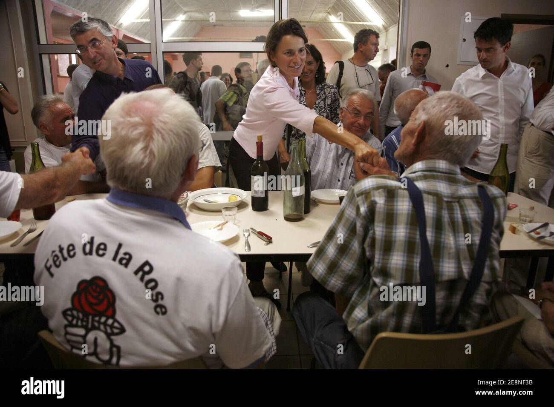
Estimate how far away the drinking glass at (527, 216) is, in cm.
174.8
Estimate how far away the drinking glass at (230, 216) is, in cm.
172.6
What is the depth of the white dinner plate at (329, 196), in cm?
217.4
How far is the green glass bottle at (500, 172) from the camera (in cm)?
210.9
